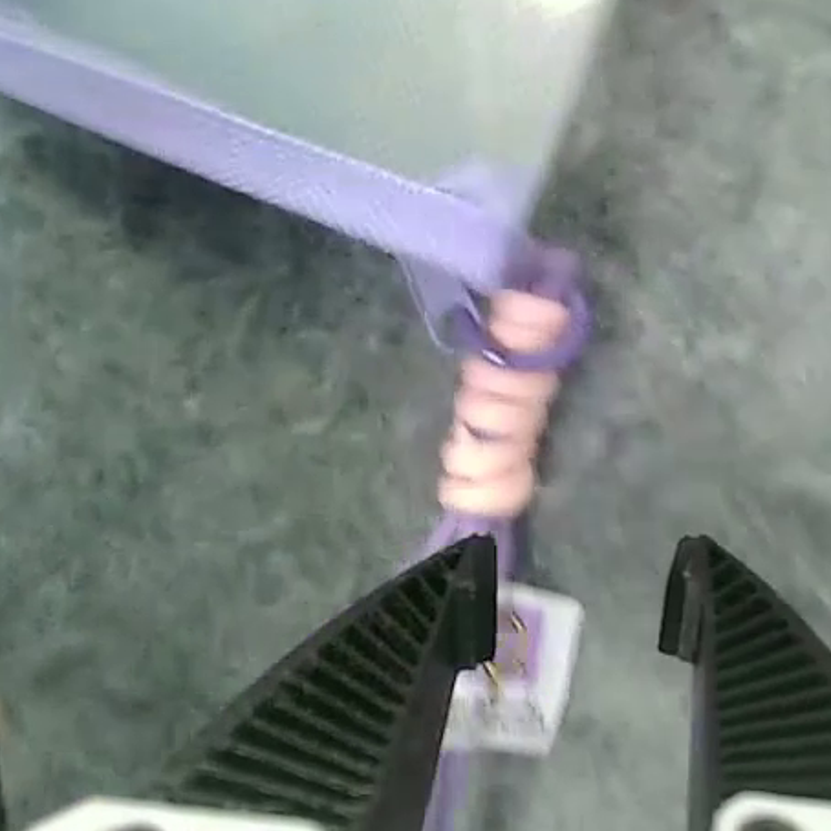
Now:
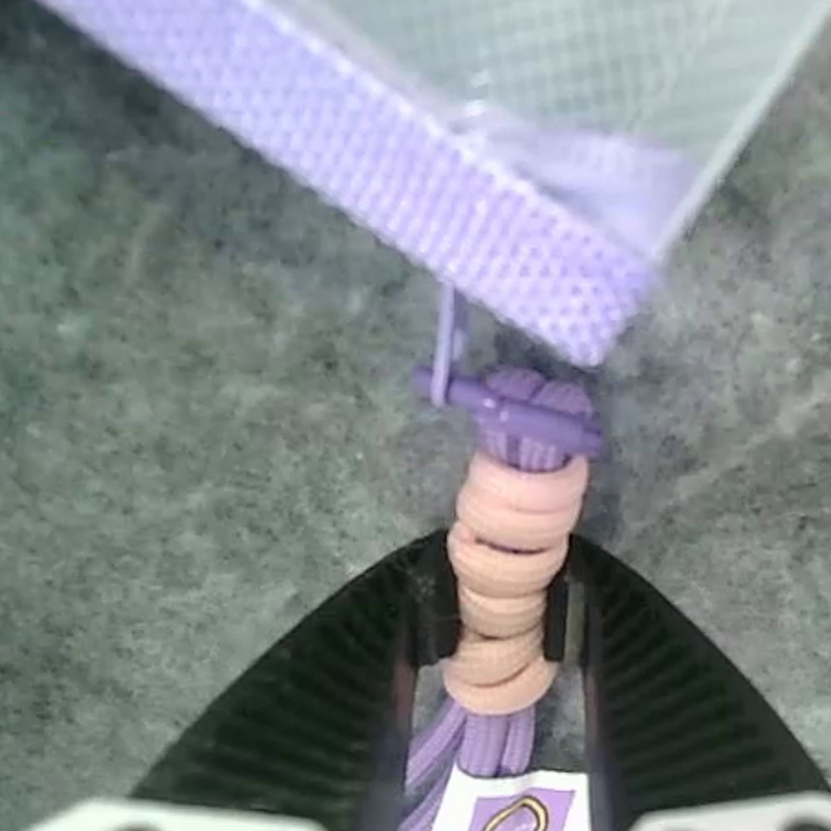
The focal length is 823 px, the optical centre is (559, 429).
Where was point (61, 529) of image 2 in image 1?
[185, 566]
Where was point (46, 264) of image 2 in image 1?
[176, 366]
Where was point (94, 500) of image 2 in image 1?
[209, 538]
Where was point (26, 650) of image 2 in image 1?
[160, 680]
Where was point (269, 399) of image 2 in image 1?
[324, 435]
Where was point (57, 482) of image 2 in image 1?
[183, 528]
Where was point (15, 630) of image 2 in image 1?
[153, 662]
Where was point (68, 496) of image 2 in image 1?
[191, 539]
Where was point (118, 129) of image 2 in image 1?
[219, 270]
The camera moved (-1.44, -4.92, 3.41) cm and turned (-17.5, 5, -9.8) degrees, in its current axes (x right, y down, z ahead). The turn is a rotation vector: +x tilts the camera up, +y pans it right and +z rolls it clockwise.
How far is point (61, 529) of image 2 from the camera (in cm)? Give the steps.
In image 1: (185, 566)
Lens distortion: small
Without the rotation = (185, 566) rotated by (17.5, -5, 9.8) degrees = (94, 238)
Shift in y = 238 - 529 = -291 px
Pixels from centre = 238 - 429 = -191 px
Depth = (focal length · move down - pixels from centre · move ahead) / shift = (823 · (-4.92) - (-191) · 3.41) / (-291) = (-4049.16 - (-651.31)) / (-291) = -3397.85 / (-291) = 11.7 cm
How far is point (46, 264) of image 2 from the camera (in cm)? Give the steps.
In image 1: (176, 366)
Lens distortion: small
Without the rotation = (176, 366) rotated by (17.5, -5, 9.8) degrees = (87, 6)
Shift in y = 6 - 264 = -258 px
Pixels from centre = 6 - 429 = -423 px
Depth = (focal length · move down - pixels from centre · move ahead) / shift = (823 · (-4.92) - (-423) · 3.41) / (-258) = (-4049.16 - (-1442.43)) / (-258) = -2606.73 / (-258) = 10.1 cm
